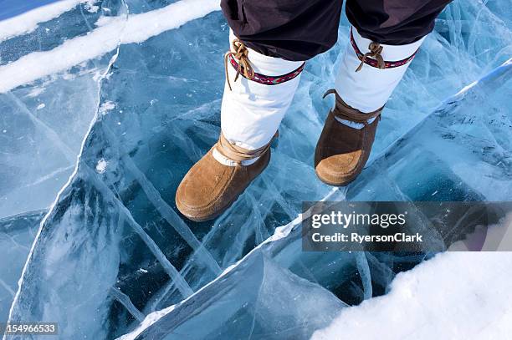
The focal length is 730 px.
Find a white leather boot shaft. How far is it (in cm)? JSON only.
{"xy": [256, 101], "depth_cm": 136.6}
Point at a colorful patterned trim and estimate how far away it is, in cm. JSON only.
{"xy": [269, 78], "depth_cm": 132.5}
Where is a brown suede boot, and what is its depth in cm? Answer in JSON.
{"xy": [218, 180], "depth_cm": 157.9}
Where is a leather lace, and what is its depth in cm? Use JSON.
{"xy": [351, 111], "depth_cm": 155.6}
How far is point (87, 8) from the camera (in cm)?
191.7
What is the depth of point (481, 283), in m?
1.612
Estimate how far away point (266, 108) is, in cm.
137.9
